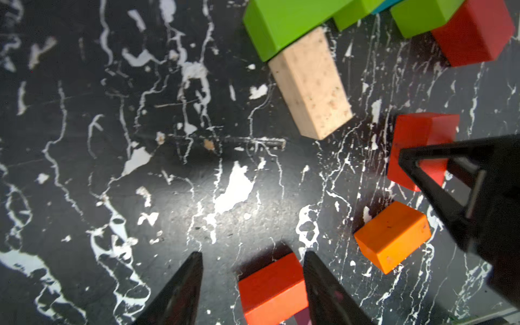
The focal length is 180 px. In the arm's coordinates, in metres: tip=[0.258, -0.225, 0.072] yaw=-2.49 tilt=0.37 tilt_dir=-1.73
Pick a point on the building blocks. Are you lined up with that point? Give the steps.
Building blocks: at (309, 84)
Where the gripper would land: (235, 208)
Offset right in the picture ≈ 0.044 m
Offset up in the picture ≈ 0.089 m
Picture right, in the arm's axes = (cos(yaw), sin(yaw)) = (cos(-2.49), sin(-2.49)) = (-0.795, -0.606)
Picture up, in the arm's axes = (-sin(yaw), cos(yaw)) = (0.606, -0.795)
Move = offset right · picture right + offset up · picture up = 0.044 · (-0.795, -0.606) + 0.089 · (0.606, -0.795) = (0.019, -0.097) m
Target = tip + move = (0.258, -0.225) + (0.019, -0.097) = (0.277, -0.322) m
Distance to move = √(0.019² + (-0.097)²) = 0.099 m
Lined up (within 0.02 m)? 0.099 ≥ 0.02, so no
